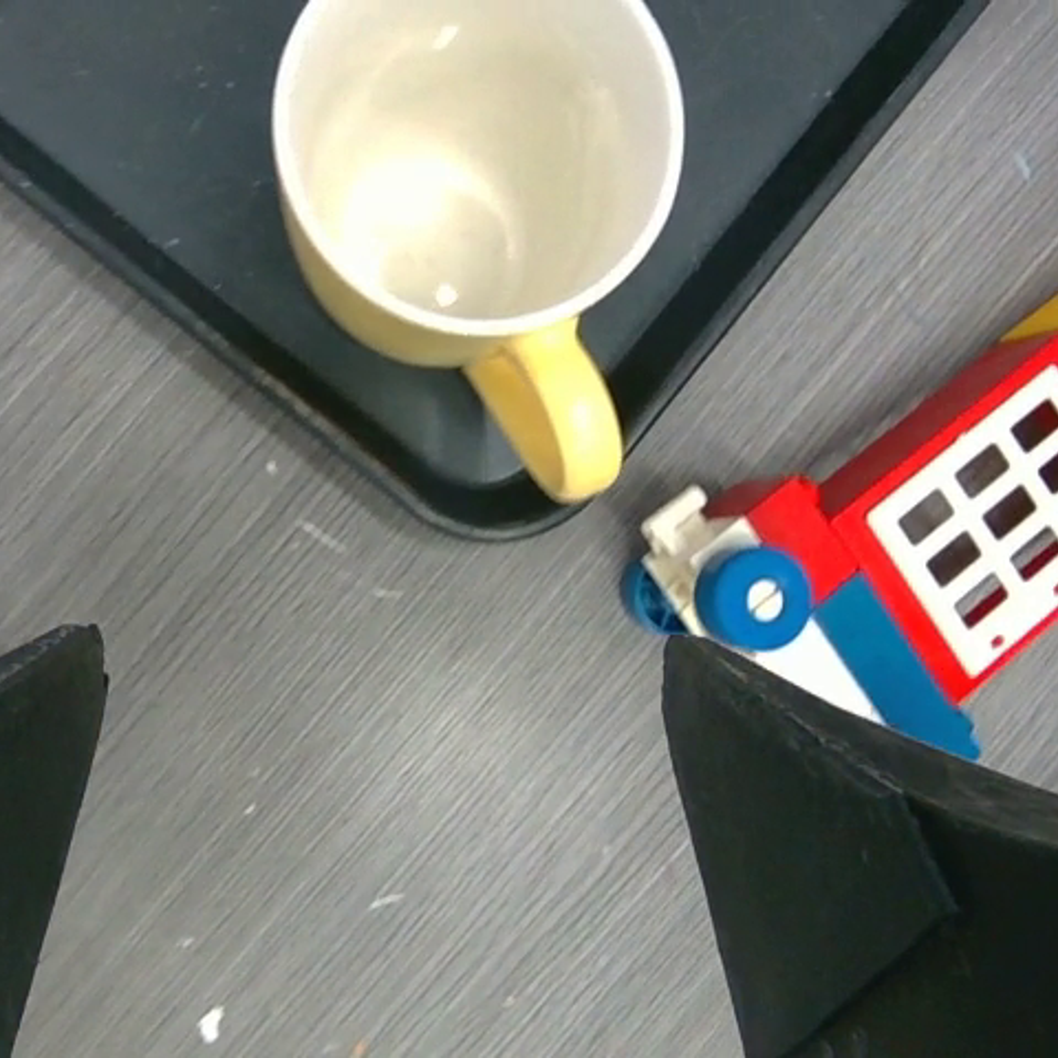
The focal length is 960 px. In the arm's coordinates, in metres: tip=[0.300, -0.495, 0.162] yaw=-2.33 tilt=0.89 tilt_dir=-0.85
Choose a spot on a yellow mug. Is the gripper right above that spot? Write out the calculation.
Yellow mug: pixel (479, 188)
Where the gripper would land: (340, 600)
Offset right in the image ≈ 0.041 m
Offset up in the image ≈ 0.121 m
Image right, in the arm's axes = (cos(yaw), sin(yaw)) = (cos(-2.33), sin(-2.33)) = (-0.688, -0.725)
Image up, in the arm's axes = (-sin(yaw), cos(yaw)) = (0.725, -0.688)
Move = offset right × image right + offset up × image up = 0.041 × (-0.688, -0.725) + 0.121 × (0.725, -0.688) = (0.060, -0.113) m
New position = tip + move = (0.300, -0.495) + (0.060, -0.113) = (0.360, -0.608) m
Distance to move = √(0.060² + (-0.113)²) = 0.128 m
Lined up (within 0.02 m)? 0.128 ≥ 0.02, so no
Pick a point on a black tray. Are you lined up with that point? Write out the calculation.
Black tray: pixel (102, 111)
Where the gripper would land: (340, 600)
Offset right in the image ≈ -0.069 m
Offset up in the image ≈ 0.143 m
Image right, in the arm's axes = (cos(yaw), sin(yaw)) = (cos(-2.33), sin(-2.33)) = (-0.688, -0.725)
Image up, in the arm's axes = (-sin(yaw), cos(yaw)) = (0.725, -0.688)
Move = offset right × image right + offset up × image up = -0.069 × (-0.688, -0.725) + 0.143 × (0.725, -0.688) = (0.151, -0.048) m
New position = tip + move = (0.300, -0.495) + (0.151, -0.048) = (0.451, -0.543) m
Distance to move = √(0.151² + (-0.048)²) = 0.158 m
Lined up (within 0.02 m)? 0.158 ≥ 0.02, so no
